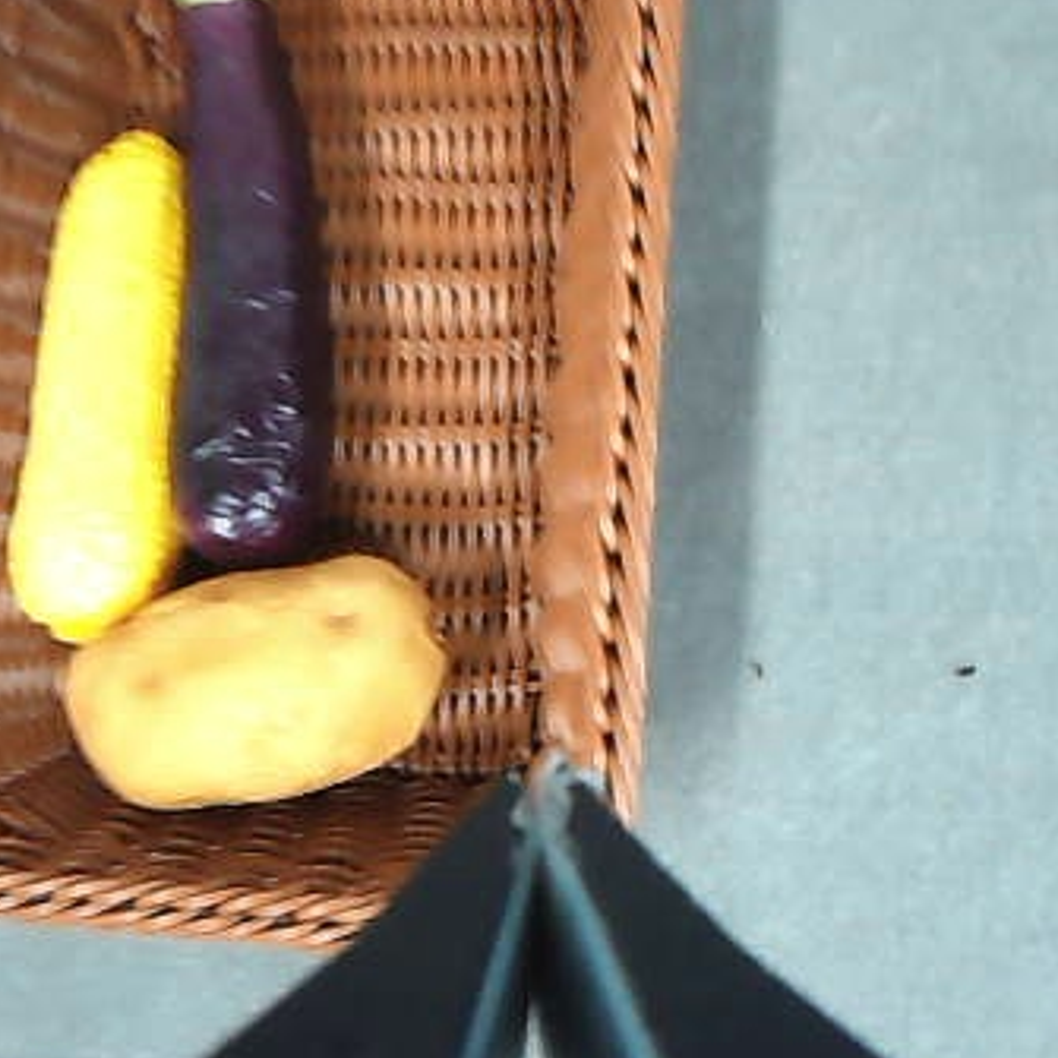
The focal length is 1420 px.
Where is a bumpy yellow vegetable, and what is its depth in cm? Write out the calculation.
Position in the image: (93, 544)
Endpoints: (91, 637), (102, 150)
Span in the image = √((102 − 91)² + (637 − 150)²) = 487 px
True span ≈ 12.4 cm
Distance from the camera = focal length × true span ÷ span in the image = 1420 × 12.4 ÷ 487 = 36.2 cm
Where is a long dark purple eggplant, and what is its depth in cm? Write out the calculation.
Position in the image: (254, 408)
Endpoints: (191, 241), (317, 241)
Span in the image = 317 − 191 = 126 px
True span ≈ 3.1 cm
Distance from the camera = focal length × true span ÷ span in the image = 1420 × 3.1 ÷ 126 = 34.9 cm
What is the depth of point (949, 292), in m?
0.37
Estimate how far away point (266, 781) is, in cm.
33.0
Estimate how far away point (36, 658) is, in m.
0.38
